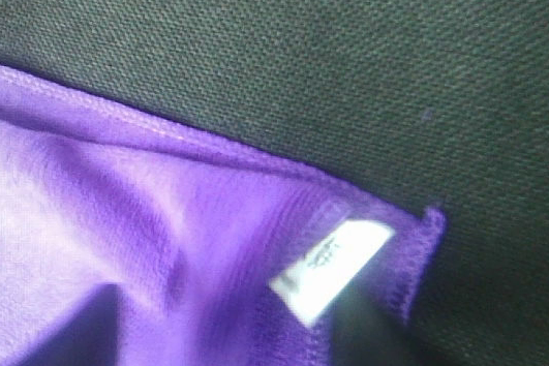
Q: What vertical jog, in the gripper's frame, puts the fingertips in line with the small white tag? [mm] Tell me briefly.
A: About 6 mm up.
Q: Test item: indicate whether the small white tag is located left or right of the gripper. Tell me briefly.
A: I'm going with right.
